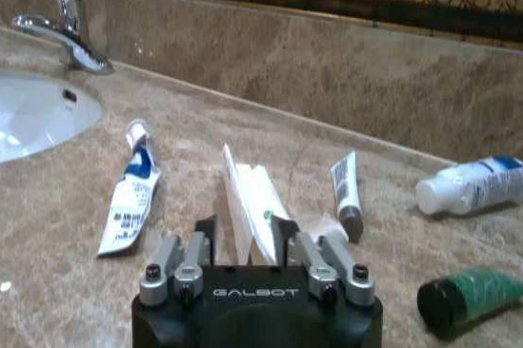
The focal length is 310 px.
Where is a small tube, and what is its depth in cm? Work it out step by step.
Position in the image: (347, 192)
Edge pixels: (335, 198), (359, 195)
Size in pixels = sqrt((359 - 335)^2 + (198 - 195)^2) = 24 px
Physical size ≈ 2.3 cm
Depth = focal length * physical size / size in pixels = 310 * 2.3 / 24 = 29.7 cm
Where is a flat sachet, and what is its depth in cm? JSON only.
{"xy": [132, 199], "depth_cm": 29.4}
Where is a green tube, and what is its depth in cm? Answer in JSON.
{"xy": [469, 297], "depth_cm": 21.2}
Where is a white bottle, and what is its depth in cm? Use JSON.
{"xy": [475, 183], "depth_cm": 31.5}
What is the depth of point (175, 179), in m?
0.345
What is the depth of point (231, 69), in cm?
56.2
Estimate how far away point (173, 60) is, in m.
0.621
